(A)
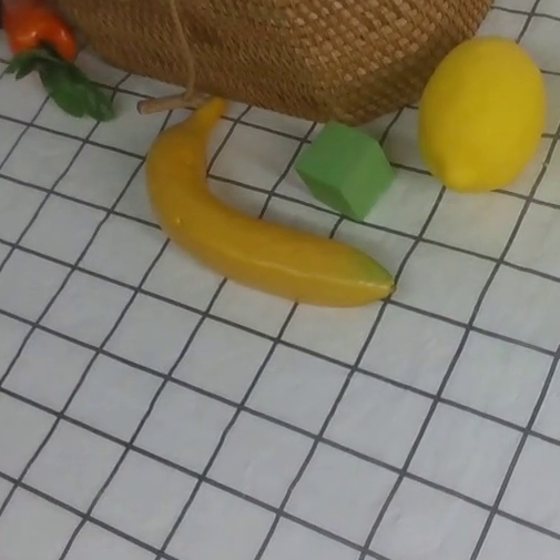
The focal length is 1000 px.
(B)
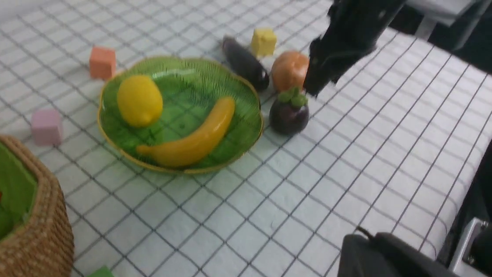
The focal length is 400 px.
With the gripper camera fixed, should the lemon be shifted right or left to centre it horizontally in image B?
right
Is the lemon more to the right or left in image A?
right
